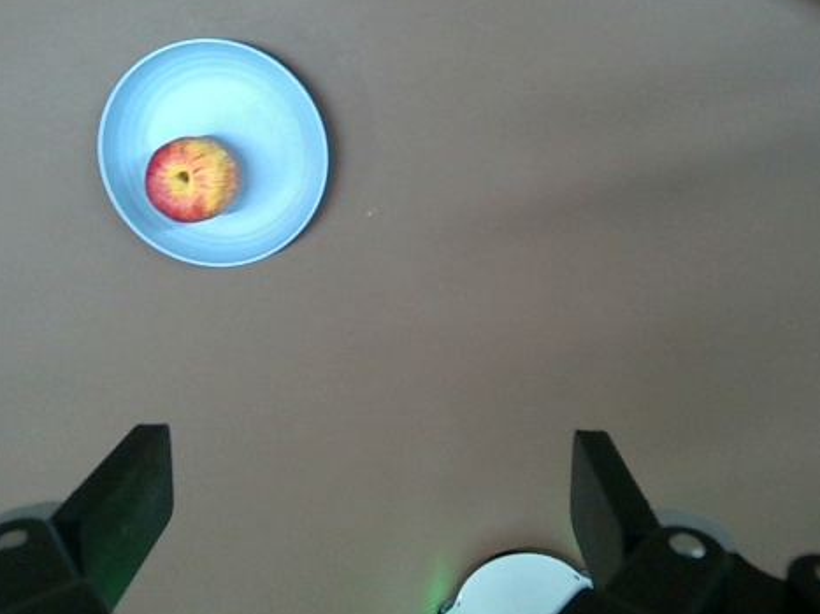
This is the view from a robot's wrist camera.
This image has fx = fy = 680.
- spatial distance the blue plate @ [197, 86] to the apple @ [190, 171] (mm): 86
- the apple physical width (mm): 74
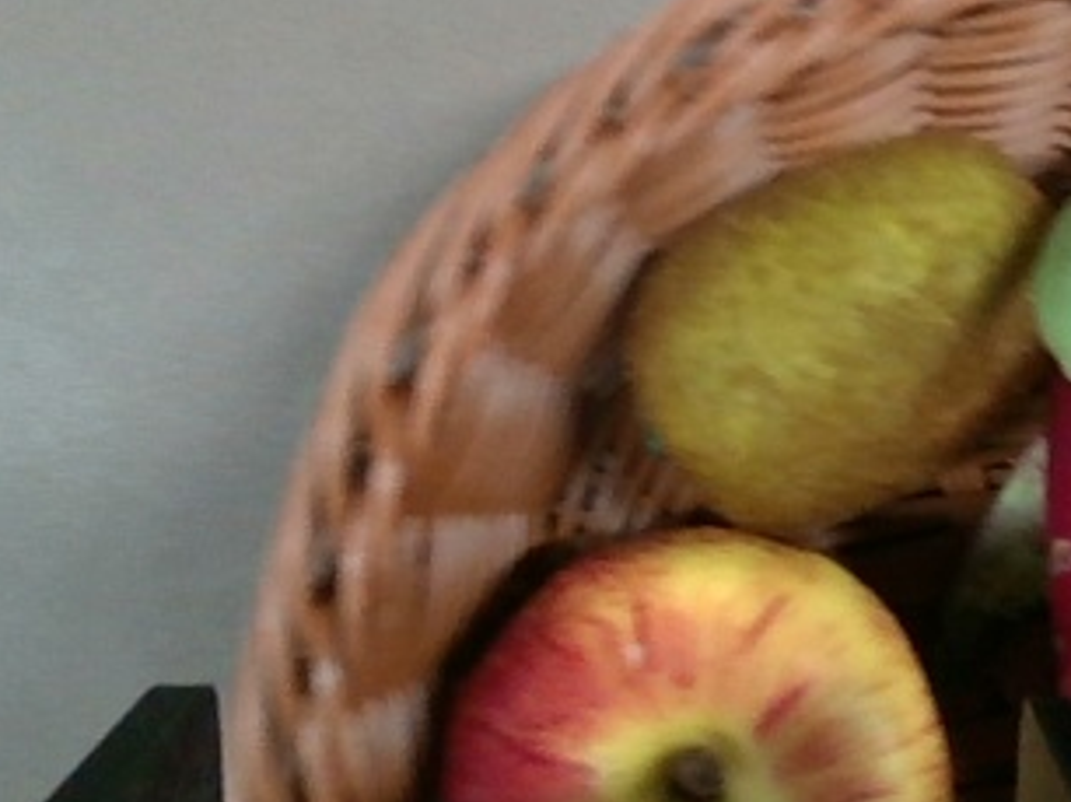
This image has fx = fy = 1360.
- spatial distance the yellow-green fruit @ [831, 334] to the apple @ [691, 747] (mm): 57
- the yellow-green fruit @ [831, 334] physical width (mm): 60
